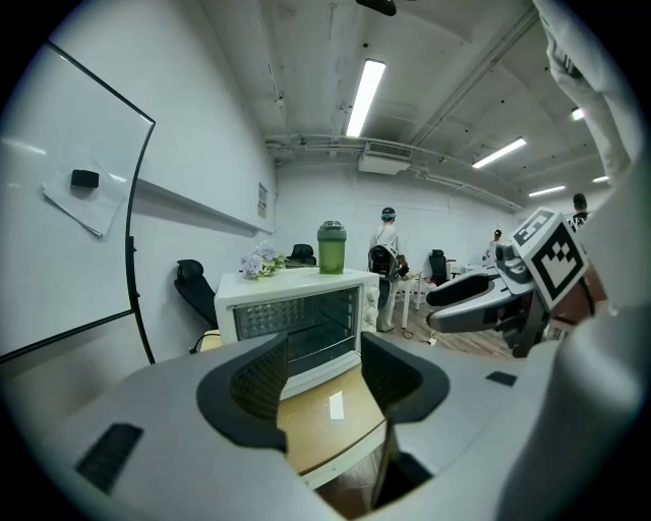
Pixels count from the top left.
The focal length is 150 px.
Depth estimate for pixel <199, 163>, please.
It's roughly 36.3 in from the lens.

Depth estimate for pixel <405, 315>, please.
It's roughly 76.1 in from the lens.

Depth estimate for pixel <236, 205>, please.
It's roughly 63.8 in from the lens.

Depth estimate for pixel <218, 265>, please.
It's roughly 58.9 in from the lens.

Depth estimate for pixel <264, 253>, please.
It's roughly 15.3 in from the lens.

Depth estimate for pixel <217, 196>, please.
It's roughly 48.6 in from the lens.

